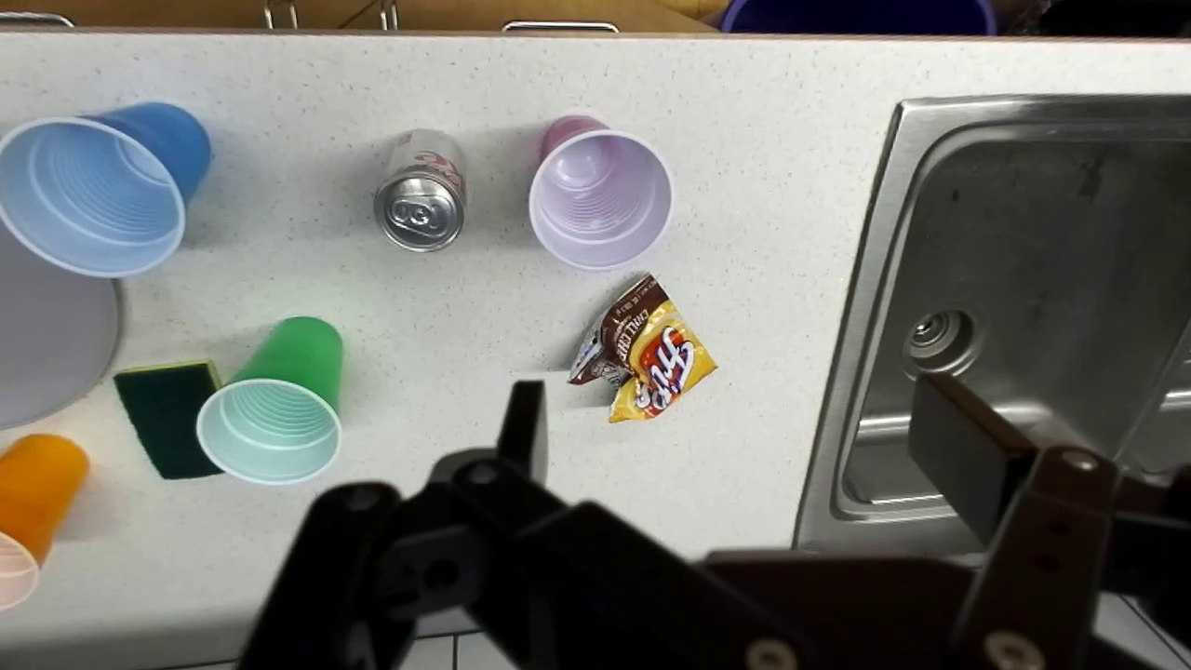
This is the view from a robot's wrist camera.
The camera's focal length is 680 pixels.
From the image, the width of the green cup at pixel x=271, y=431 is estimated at 0.122 meters.
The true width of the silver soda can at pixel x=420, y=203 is 0.050 meters.
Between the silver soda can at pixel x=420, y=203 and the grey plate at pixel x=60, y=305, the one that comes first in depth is the silver soda can.
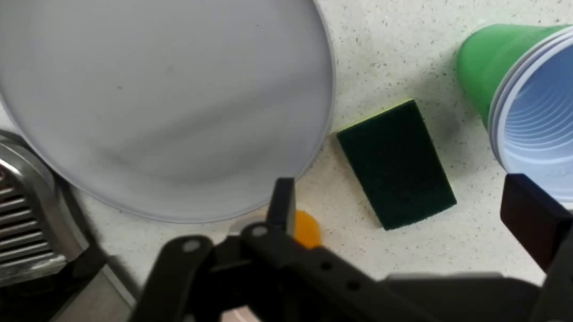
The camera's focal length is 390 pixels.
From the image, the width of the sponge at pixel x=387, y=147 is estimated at 0.069 meters.
